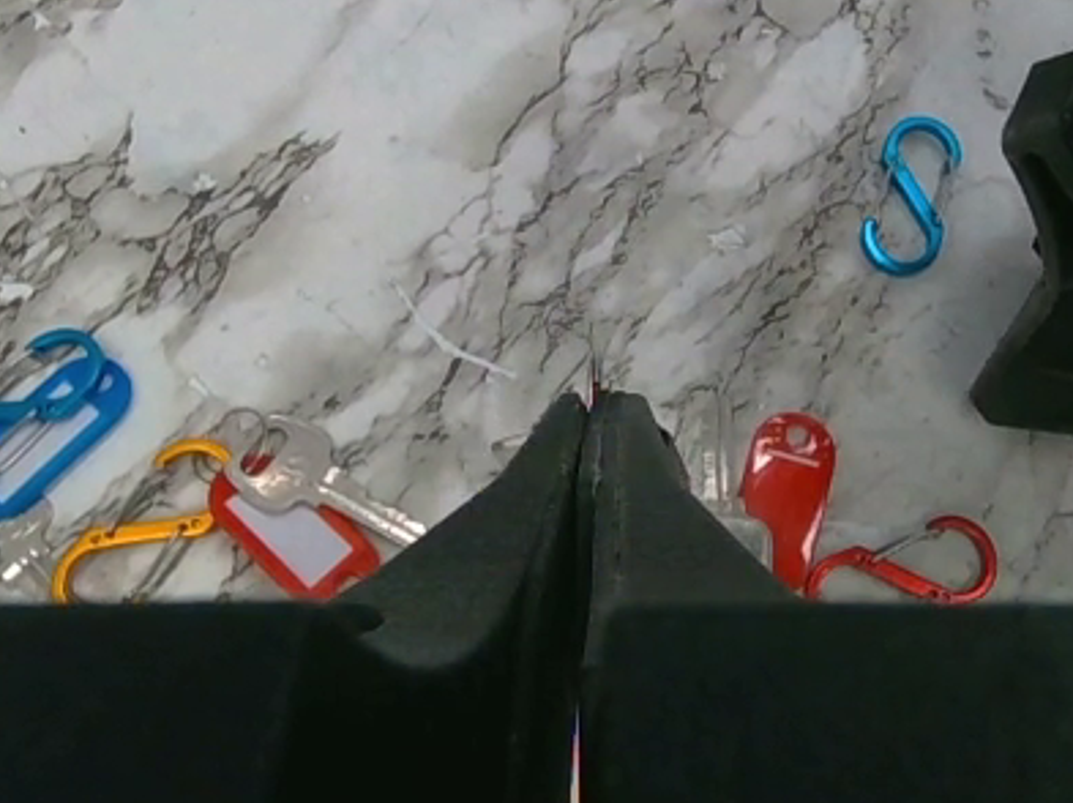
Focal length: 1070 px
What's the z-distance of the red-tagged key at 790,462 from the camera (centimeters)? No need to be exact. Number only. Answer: 28
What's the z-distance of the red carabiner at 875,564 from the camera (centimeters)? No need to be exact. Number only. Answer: 27
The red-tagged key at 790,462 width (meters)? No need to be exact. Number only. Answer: 0.02
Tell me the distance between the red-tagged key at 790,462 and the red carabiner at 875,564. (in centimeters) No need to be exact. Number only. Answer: 3
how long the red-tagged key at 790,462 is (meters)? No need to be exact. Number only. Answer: 0.04
